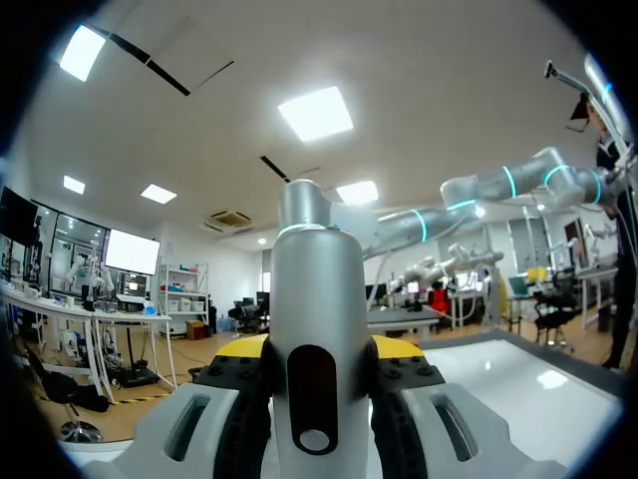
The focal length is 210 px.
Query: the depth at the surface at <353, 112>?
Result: ~5.9 ft
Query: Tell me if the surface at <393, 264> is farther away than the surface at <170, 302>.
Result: yes
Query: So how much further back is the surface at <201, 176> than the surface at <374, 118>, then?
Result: ~2.4 ft
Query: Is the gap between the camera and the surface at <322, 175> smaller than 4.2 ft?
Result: no
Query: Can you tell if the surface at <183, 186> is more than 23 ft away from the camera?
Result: no
